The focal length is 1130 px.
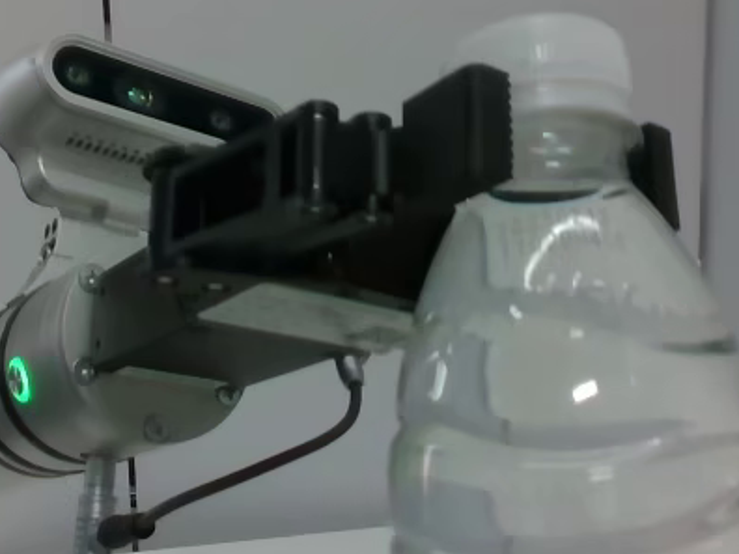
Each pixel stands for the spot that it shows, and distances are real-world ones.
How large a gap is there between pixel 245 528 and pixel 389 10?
0.373 m

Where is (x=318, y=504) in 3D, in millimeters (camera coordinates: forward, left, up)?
(808, 37, -163)

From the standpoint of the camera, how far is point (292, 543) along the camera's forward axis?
0.756 metres

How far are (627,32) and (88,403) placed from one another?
0.592 metres

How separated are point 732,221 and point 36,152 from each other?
0.586 m

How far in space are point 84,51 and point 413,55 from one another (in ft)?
1.574

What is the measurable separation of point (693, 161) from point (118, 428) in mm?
611

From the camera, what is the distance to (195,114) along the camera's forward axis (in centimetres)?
33.0

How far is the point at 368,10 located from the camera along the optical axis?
2.477ft

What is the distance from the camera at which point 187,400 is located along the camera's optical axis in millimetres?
311

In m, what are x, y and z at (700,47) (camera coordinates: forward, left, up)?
(0.808, -0.231, 0.161)

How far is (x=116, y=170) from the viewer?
12.84 inches

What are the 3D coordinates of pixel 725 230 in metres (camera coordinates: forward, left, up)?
(0.799, -0.245, 0.032)

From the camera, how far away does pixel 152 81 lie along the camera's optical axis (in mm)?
321

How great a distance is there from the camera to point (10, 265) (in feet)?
2.418

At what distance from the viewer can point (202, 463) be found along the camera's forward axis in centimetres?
79.3

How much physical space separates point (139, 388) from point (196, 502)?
51.0 centimetres

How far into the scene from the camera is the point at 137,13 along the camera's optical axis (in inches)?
28.55
